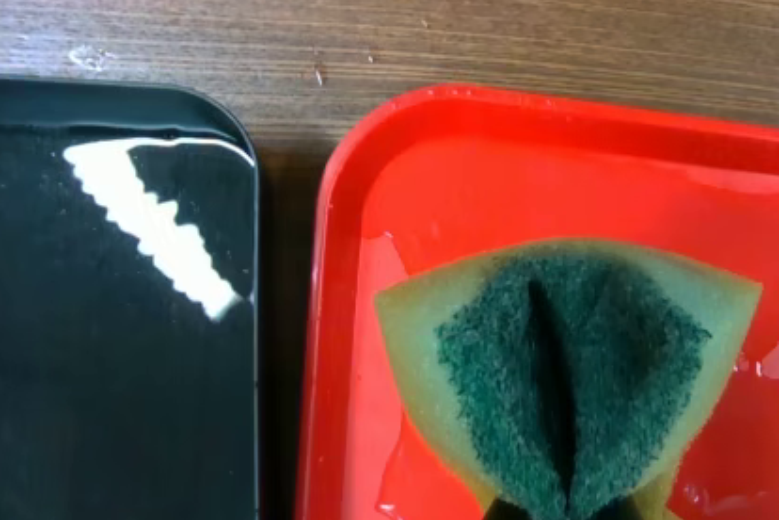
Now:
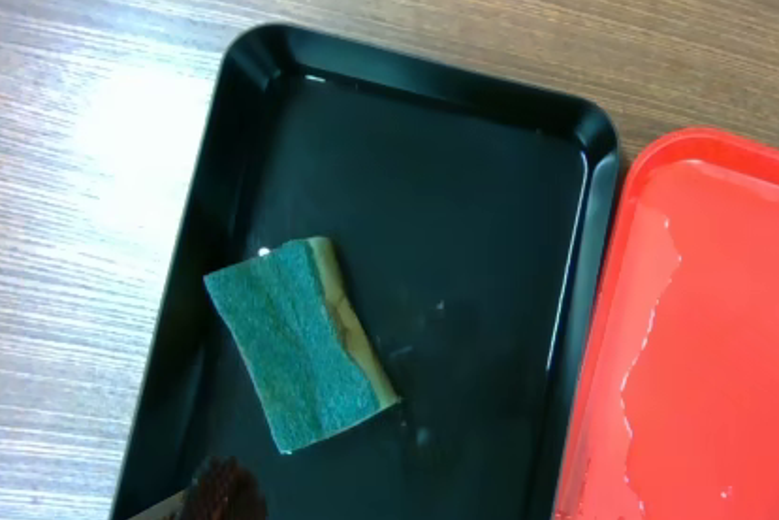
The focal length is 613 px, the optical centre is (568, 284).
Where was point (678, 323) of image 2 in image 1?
hidden
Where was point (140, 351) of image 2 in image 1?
out of view
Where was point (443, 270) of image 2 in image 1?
[70, 383]
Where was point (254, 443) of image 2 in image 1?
out of view
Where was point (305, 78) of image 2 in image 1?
out of view
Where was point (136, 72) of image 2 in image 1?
out of view
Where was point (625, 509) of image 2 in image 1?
out of view
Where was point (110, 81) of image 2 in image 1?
out of view
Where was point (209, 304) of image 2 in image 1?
out of view
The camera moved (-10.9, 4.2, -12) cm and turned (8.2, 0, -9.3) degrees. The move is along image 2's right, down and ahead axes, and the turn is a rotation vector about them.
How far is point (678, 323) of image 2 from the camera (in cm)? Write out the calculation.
In image 1: hidden, so can't triangulate
Estimated depth: about 34.1 cm
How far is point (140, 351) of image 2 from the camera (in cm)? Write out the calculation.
In image 1: out of view, so can't triangulate
Estimated depth: about 29.2 cm
